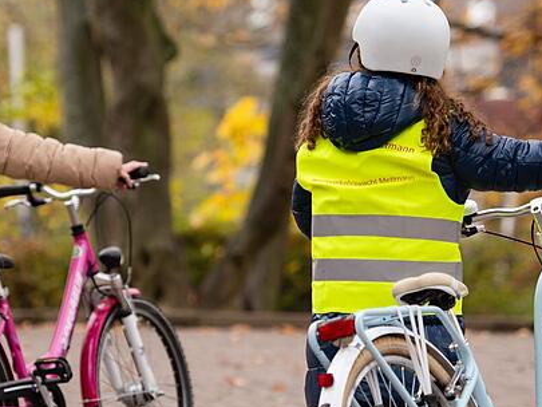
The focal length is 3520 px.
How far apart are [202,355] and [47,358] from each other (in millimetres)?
14475

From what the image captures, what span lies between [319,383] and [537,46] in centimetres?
3788

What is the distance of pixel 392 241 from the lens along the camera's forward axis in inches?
391

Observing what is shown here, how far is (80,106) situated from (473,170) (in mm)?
27452

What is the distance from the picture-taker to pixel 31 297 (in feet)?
119

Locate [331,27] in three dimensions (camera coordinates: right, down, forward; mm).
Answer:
(587, -1715, 34331)

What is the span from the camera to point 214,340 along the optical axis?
30.3m

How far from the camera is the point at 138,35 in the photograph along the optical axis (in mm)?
34476

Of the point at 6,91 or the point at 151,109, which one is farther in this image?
the point at 6,91

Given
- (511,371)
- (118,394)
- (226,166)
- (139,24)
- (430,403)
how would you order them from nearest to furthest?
(430,403) < (118,394) < (511,371) < (139,24) < (226,166)

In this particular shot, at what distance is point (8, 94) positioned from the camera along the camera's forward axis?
53992 millimetres

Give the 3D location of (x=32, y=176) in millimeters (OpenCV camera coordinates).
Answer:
(-885, -102, 13082)

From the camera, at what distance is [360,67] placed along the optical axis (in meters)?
10.2

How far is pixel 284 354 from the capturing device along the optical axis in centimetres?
2790

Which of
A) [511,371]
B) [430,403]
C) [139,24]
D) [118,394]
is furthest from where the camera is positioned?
[139,24]

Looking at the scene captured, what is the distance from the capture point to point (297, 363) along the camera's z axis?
26.5 metres

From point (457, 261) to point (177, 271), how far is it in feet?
85.2

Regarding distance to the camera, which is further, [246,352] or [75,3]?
[75,3]

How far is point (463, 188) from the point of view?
401 inches

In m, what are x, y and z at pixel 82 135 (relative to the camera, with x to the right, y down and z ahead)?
(-2.00, -0.71, 37.25)

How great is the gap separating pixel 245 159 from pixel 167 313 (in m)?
21.5

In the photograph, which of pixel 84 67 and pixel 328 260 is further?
pixel 84 67

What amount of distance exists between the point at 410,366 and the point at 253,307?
89.7 feet
